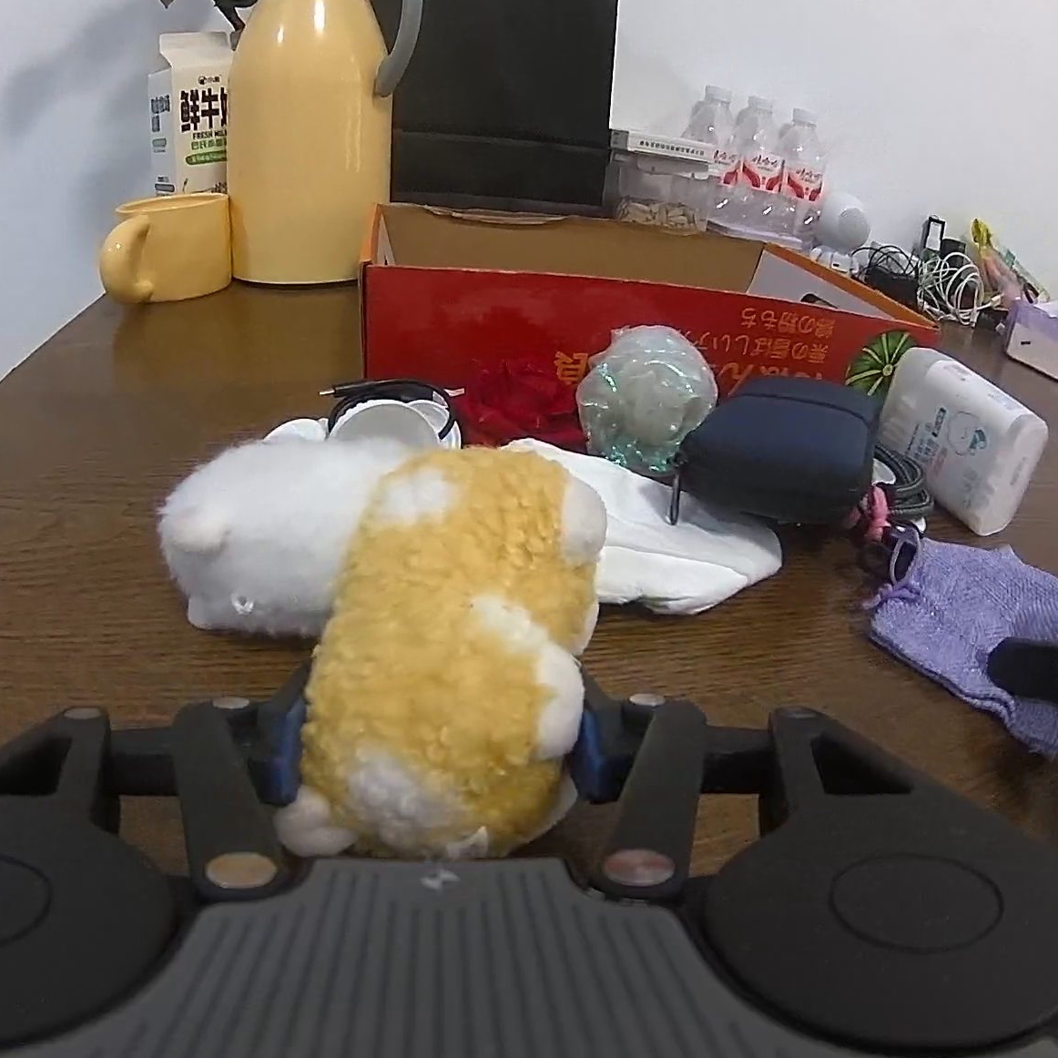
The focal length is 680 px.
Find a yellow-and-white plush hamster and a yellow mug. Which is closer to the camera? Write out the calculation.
Yellow-and-white plush hamster: at (443, 695), depth ≈ 10.7 cm
Yellow mug: at (165, 251), depth ≈ 46.8 cm
Compare the depths: 10.7 < 46.8
Closer: yellow-and-white plush hamster
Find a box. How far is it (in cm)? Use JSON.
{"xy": [453, 289], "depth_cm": 28.7}
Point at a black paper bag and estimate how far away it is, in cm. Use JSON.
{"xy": [503, 95], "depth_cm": 58.3}
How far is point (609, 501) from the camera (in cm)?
23.6
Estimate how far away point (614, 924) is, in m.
0.051
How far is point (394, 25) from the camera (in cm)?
54.1
